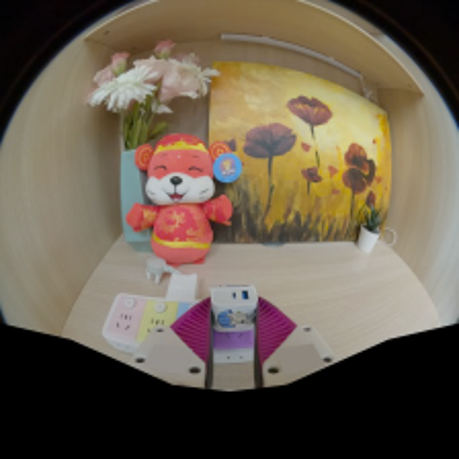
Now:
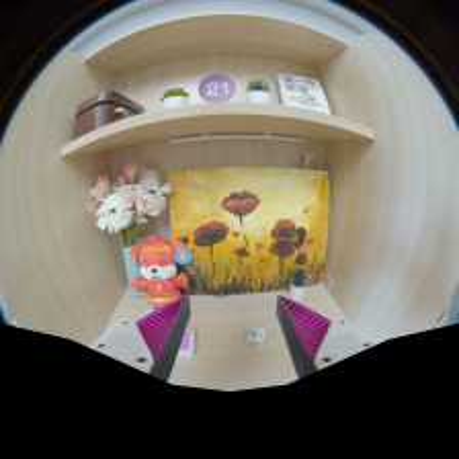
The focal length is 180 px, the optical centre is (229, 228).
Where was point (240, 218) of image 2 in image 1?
[311, 127]
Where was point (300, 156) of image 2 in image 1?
[359, 90]
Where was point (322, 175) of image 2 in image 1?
[383, 113]
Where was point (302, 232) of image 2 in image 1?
[372, 166]
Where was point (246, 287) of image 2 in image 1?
[311, 232]
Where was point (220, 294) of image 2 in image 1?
[273, 240]
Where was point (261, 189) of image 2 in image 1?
[332, 102]
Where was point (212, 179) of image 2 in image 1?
[274, 76]
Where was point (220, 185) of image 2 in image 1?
[285, 84]
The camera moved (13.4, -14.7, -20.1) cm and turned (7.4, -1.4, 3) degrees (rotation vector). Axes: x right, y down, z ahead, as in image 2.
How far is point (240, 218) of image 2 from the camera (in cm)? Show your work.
In image 1: (311, 127)
Lens distortion: too large to triangulate
Estimated depth ≈ 51.8 cm
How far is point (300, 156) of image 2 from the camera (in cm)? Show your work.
In image 1: (359, 90)
Lens distortion: too large to triangulate
Estimated depth ≈ 51.8 cm
